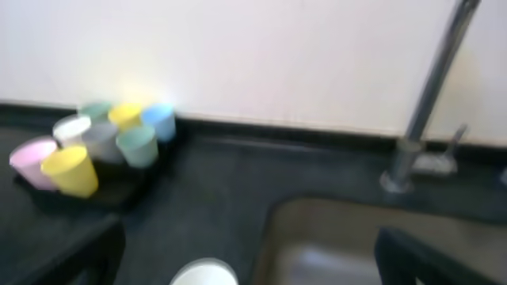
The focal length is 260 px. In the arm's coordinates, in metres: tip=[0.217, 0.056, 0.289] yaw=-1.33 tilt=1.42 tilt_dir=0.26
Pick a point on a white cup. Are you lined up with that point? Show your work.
White cup: at (204, 272)
Going straight down, the gripper lands: below the image
Error right in the image ≈ -0.074 m
Error up in the image ≈ 0.084 m
Image right, in the arm's axes = (cos(yaw), sin(yaw)) = (cos(-1.33), sin(-1.33)) = (0.238, -0.971)
Image up, in the arm's axes = (-sin(yaw), cos(yaw)) = (0.971, 0.238)
Move = error right · image right + error up · image up = -0.074 · (0.238, -0.971) + 0.084 · (0.971, 0.238) = (0.064, 0.092) m
Goal = tip + move = (0.217, 0.056) + (0.064, 0.092) = (0.281, 0.148) m
Length of the move = √(0.064² + 0.092²) = 0.112 m
Lined up (within 0.02 m)? 0.112 ≥ 0.02, so no
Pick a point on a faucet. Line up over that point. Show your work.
Faucet: at (432, 94)
Going straight down, the gripper lands: below the image
Error right in the image ≈ 0.251 m
Error up in the image ≈ 0.291 m
Image right, in the arm's axes = (cos(yaw), sin(yaw)) = (cos(-1.33), sin(-1.33)) = (0.238, -0.971)
Image up, in the arm's axes = (-sin(yaw), cos(yaw)) = (0.971, 0.238)
Move = error right · image right + error up · image up = 0.251 · (0.238, -0.971) + 0.291 · (0.971, 0.238) = (0.342, -0.174) m
Goal = tip + move = (0.217, 0.056) + (0.342, -0.174) = (0.559, -0.118) m
Length of the move = √(0.342² + (-0.174)²) = 0.384 m
Lined up before moving (within 0.02 m)? 0.384 ≥ 0.02, so no
